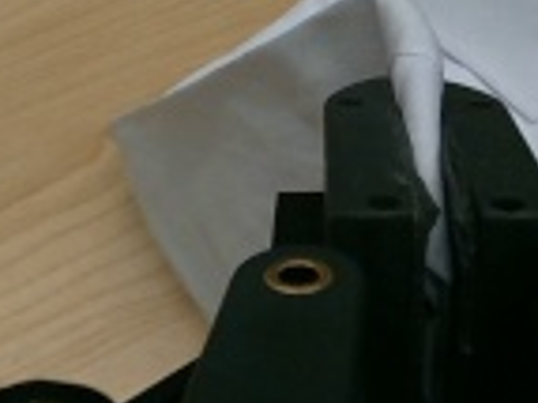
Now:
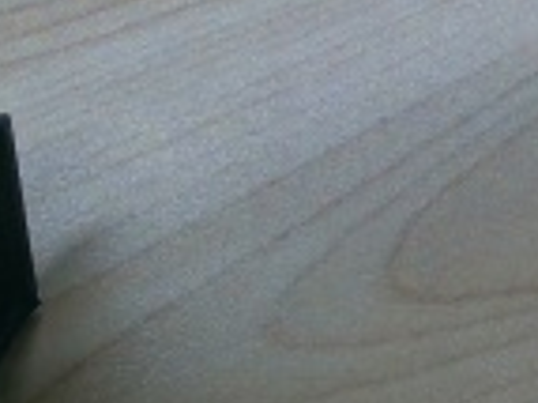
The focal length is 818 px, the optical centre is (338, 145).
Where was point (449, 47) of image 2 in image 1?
out of view
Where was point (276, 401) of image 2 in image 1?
out of view
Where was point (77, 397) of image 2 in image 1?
out of view
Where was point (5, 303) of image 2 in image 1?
on the gripper
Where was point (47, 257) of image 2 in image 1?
out of view
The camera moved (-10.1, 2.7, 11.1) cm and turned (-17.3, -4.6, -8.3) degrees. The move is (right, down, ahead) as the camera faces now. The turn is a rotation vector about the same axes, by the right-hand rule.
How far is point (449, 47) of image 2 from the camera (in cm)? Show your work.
Same point in image 1: out of view, so can't triangulate
Depth ≈ 11.0 cm
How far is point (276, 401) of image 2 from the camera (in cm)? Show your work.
Same point in image 1: out of view, so can't triangulate
Depth ≈ 9.1 cm
